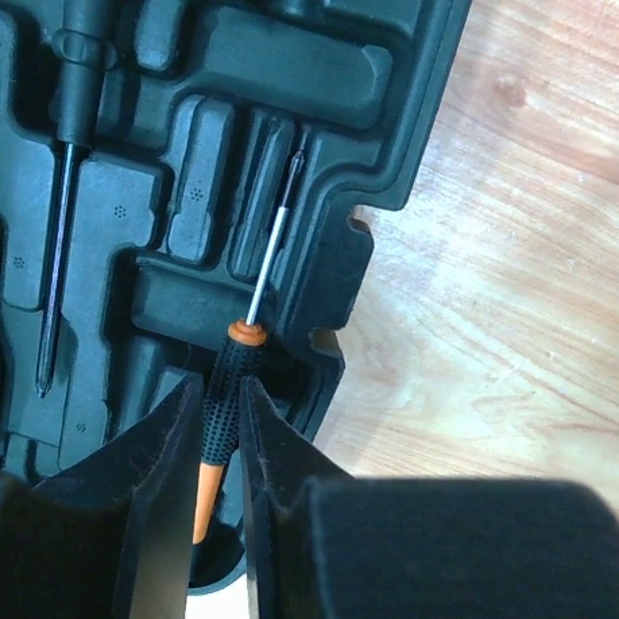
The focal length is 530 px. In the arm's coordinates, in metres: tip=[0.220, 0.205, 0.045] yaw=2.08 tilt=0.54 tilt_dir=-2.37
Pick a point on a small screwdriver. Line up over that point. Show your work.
Small screwdriver: pixel (239, 358)
Spot straight below the gripper: (220, 389)
Gap right in the picture ≈ 0.006 m
Gap up in the picture ≈ 0.010 m
Picture right, in the arm's axes = (cos(yaw), sin(yaw)) = (cos(2.08), sin(2.08)) = (-0.487, 0.873)
Picture up, in the arm's axes = (-sin(yaw), cos(yaw)) = (-0.873, -0.487)
Move = gap right × picture right + gap up × picture up = 0.006 × (-0.487, 0.873) + 0.010 × (-0.873, -0.487) = (-0.012, 0.000) m
New position = tip + move = (0.220, 0.205) + (-0.012, 0.000) = (0.208, 0.205) m
Distance to move = √((-0.012)² + 0.000²) = 0.012 m
Lined up to begin with (within 0.02 m)? 0.012 < 0.02, so yes
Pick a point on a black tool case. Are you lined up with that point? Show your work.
Black tool case: pixel (215, 81)
Spot straight below the gripper: (220, 389)
Gap right in the picture ≈ -0.001 m
Gap up in the picture ≈ 0.081 m
Picture right, in the arm's axes = (cos(yaw), sin(yaw)) = (cos(2.08), sin(2.08)) = (-0.487, 0.873)
Picture up, in the arm's axes = (-sin(yaw), cos(yaw)) = (-0.873, -0.487)
Move = gap right × picture right + gap up × picture up = -0.001 × (-0.487, 0.873) + 0.081 × (-0.873, -0.487) = (-0.070, -0.040) m
New position = tip + move = (0.220, 0.205) + (-0.070, -0.040) = (0.150, 0.165) m
Distance to move = √((-0.070)² + (-0.040)²) = 0.081 m
Lined up (within 0.02 m)? 0.081 ≥ 0.02, so no
